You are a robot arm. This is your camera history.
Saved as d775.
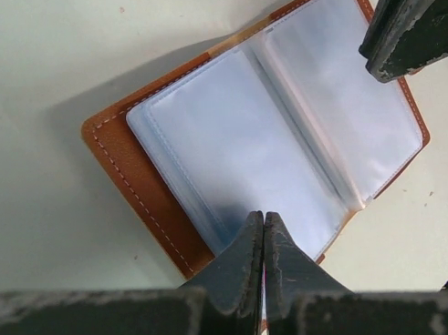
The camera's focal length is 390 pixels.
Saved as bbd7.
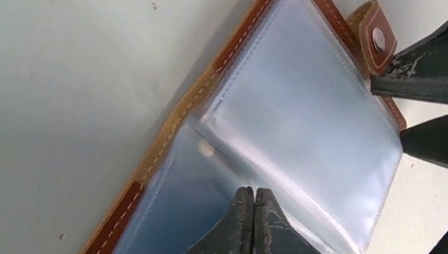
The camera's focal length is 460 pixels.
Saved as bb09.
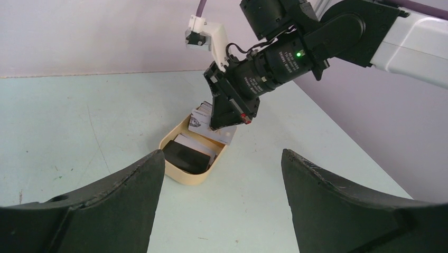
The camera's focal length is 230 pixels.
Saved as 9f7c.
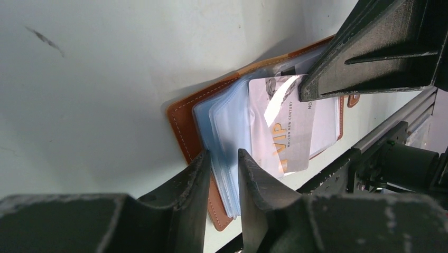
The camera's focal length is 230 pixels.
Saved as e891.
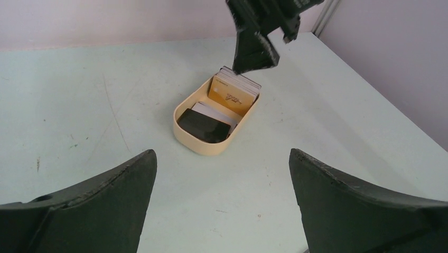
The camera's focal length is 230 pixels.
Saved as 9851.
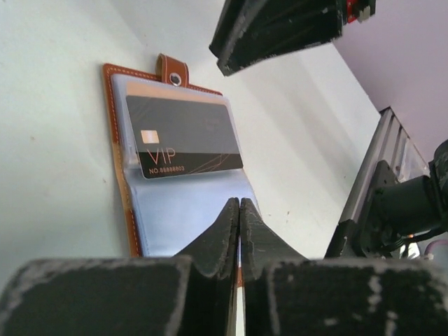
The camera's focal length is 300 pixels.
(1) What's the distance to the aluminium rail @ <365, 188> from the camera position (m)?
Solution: The aluminium rail @ <365, 188> appears at a camera distance of 0.371 m.
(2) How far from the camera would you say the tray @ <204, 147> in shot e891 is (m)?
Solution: Relative to the camera, the tray @ <204, 147> in shot e891 sits at a depth of 0.359 m.
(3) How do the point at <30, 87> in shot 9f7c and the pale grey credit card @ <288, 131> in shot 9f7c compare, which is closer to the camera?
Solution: Between the point at <30, 87> in shot 9f7c and the pale grey credit card @ <288, 131> in shot 9f7c, the one closer to the camera is the point at <30, 87> in shot 9f7c.
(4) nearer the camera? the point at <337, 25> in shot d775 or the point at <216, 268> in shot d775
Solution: In the comparison between the point at <337, 25> in shot d775 and the point at <216, 268> in shot d775, the closer to the camera is the point at <216, 268> in shot d775.
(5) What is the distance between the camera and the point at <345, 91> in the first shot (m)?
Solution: From the look of it, the point at <345, 91> in the first shot is 0.181 m from the camera.
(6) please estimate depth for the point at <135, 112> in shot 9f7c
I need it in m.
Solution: From where the picture was taken, the point at <135, 112> in shot 9f7c is about 0.120 m away.
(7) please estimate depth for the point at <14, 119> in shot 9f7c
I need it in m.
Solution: The point at <14, 119> in shot 9f7c is at a depth of 0.092 m.
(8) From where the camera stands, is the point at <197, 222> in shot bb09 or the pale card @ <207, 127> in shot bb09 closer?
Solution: The point at <197, 222> in shot bb09 and the pale card @ <207, 127> in shot bb09 differ in depth, and the closer of them is the point at <197, 222> in shot bb09.
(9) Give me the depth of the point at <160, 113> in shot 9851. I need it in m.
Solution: From the look of it, the point at <160, 113> in shot 9851 is 0.199 m from the camera.
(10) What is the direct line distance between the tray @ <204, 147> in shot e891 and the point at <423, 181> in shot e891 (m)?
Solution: From the tray @ <204, 147> in shot e891 to the point at <423, 181> in shot e891 it is 0.451 m.
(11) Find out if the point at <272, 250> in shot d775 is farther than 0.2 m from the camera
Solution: no
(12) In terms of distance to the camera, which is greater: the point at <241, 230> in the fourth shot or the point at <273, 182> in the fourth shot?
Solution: Ranking the point at <241, 230> in the fourth shot and the point at <273, 182> in the fourth shot by depth, the farther comes out as the point at <241, 230> in the fourth shot.
